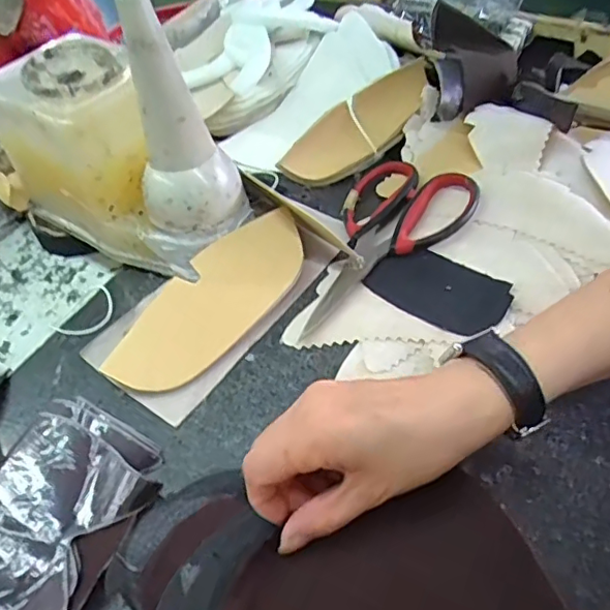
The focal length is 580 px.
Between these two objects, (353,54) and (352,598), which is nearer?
(352,598)

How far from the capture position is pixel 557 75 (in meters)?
0.568

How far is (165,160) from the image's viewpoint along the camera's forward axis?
38.4 cm

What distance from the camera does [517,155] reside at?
0.482m

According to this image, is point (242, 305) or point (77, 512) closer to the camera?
point (77, 512)

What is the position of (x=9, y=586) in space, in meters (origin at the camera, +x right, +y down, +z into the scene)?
(-0.154, 0.147, 0.303)

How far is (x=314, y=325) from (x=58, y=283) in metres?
0.229

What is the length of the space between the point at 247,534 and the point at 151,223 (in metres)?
0.230

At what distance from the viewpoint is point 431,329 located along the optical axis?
38.6 centimetres

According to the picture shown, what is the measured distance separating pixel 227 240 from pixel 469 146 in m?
0.228

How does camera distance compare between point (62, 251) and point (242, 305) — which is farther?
point (62, 251)

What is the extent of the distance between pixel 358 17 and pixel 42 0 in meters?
0.962

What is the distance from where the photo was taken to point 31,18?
119.8 centimetres

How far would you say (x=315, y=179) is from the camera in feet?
1.592

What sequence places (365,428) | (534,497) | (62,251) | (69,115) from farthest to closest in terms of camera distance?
(62,251), (69,115), (534,497), (365,428)

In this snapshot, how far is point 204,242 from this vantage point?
1.349ft

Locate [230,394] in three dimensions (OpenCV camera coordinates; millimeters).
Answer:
(-49, 58, 376)

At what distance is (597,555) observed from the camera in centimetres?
30.0

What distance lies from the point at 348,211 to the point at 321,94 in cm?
14.5

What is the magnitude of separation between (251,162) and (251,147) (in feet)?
0.048

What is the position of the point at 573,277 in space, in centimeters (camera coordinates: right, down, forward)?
(18.1, -1.8, 39.1)

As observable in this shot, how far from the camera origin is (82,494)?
333mm

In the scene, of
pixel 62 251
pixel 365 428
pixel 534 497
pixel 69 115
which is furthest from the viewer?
pixel 62 251
